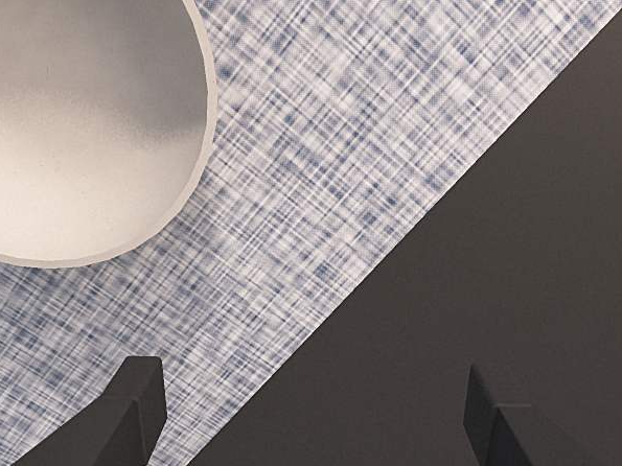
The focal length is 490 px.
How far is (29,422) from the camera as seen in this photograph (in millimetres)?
235

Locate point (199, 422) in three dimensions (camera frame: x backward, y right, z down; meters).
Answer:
(-0.237, -0.054, 0.091)

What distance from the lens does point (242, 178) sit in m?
0.20

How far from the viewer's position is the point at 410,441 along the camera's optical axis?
244 mm

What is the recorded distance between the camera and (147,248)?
0.21 m

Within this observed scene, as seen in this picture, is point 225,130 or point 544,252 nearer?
point 225,130

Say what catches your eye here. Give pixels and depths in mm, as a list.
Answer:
- bowl (88, 117): 184 mm

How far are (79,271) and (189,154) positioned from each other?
0.260ft

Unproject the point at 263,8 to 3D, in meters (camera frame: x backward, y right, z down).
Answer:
(-0.177, -0.017, -0.080)

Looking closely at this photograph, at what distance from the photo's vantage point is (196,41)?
0.16m

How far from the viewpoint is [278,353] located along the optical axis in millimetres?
225

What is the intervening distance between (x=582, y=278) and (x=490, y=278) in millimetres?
41

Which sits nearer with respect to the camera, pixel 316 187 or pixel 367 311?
pixel 316 187

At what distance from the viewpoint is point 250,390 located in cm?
23.1

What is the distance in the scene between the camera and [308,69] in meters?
0.18

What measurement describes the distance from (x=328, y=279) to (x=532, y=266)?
8.9 cm
